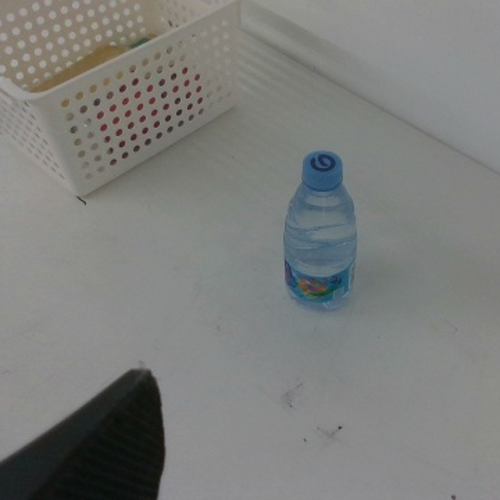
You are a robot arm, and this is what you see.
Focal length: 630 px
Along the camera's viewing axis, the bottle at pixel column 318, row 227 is 50.0 centimetres out.
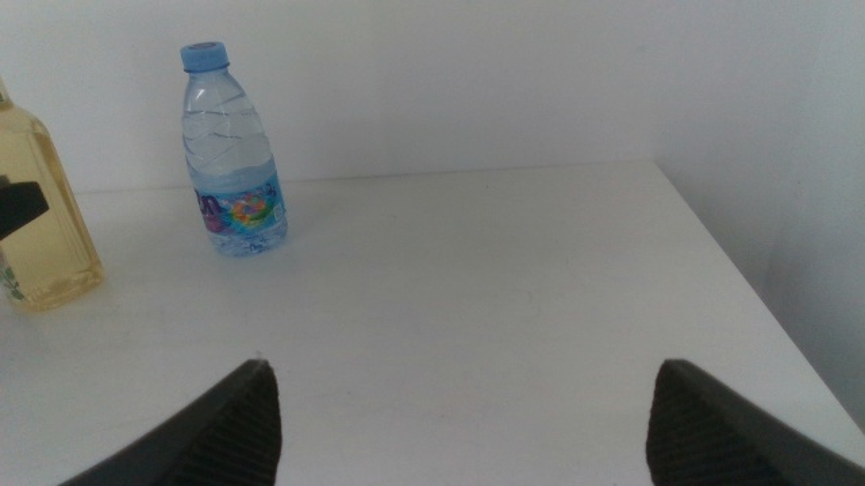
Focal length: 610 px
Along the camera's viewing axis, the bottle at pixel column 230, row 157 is 47.6 centimetres out.
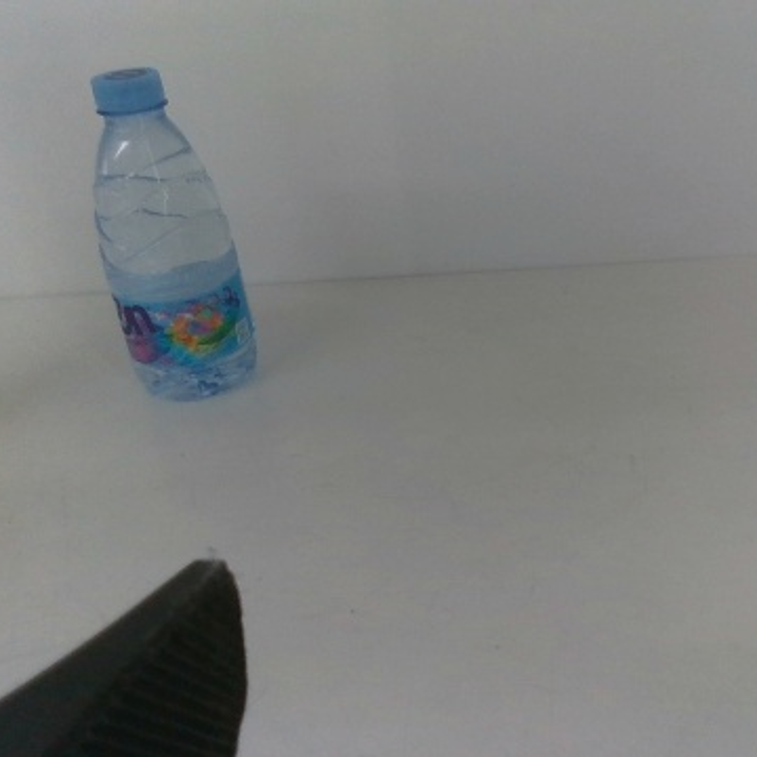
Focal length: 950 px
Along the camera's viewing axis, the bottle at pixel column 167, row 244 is 47.7 centimetres out.
